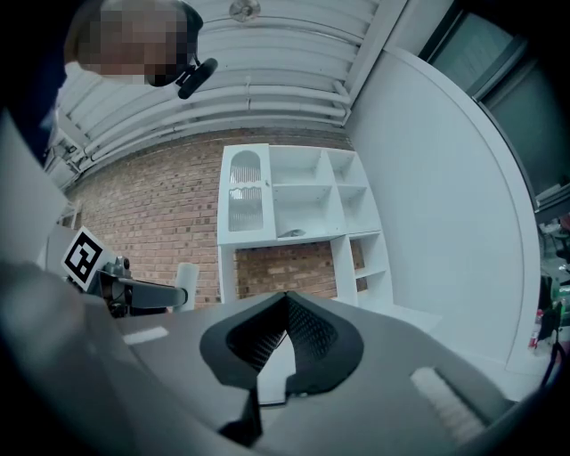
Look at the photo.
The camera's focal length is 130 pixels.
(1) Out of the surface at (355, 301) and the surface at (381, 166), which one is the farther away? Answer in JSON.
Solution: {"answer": "surface at (381, 166)"}
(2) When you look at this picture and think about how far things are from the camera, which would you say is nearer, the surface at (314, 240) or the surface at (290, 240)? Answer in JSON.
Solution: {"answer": "surface at (290, 240)"}
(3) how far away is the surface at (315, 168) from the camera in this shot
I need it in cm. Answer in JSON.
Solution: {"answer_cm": 104.4}
